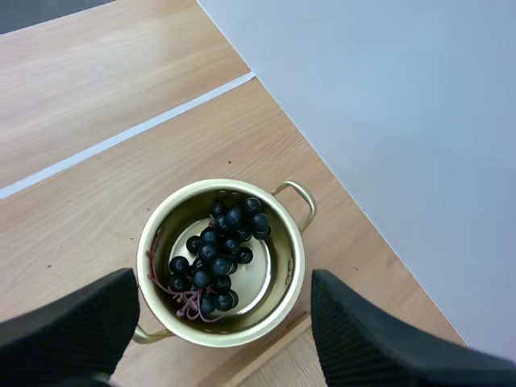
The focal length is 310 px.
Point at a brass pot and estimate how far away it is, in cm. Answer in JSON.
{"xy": [268, 284], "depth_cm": 36.2}
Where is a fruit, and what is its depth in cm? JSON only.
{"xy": [194, 243], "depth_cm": 35.9}
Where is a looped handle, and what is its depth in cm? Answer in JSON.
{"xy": [307, 197], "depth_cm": 32.6}
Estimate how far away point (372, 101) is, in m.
0.320
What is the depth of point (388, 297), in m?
0.397
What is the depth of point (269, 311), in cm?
30.5
